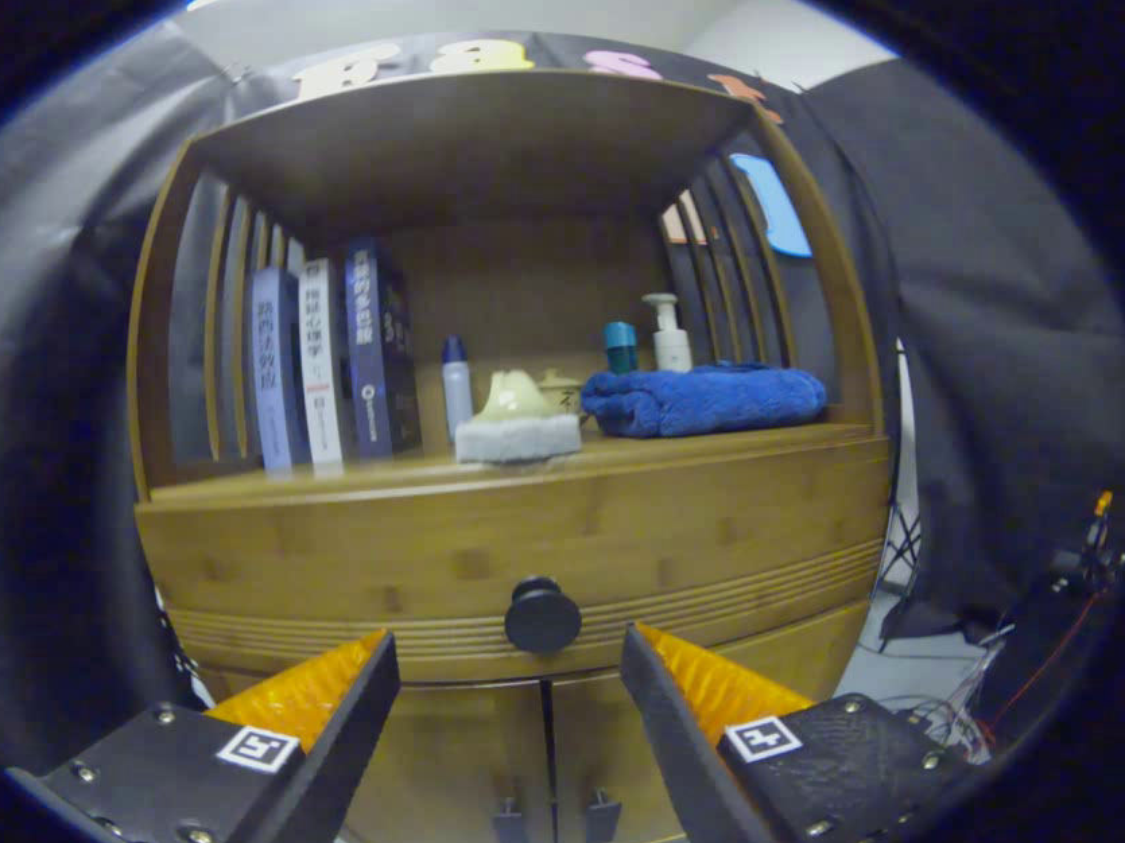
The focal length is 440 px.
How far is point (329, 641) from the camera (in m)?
0.235
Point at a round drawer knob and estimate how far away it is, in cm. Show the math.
Location: (544, 622)
Edge pixels: (507, 615), (580, 615)
Apparent size = 580 - 507 = 73 px
Real size: about 3.7 cm
Depth = focal length * real size / apparent size = 440 * 3.7 / 73 = 22.3 cm
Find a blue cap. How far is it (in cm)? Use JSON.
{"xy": [616, 333], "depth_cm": 48.1}
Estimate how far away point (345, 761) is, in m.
0.079
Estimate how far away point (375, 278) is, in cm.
40.0
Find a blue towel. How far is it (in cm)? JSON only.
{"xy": [718, 396], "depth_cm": 28.5}
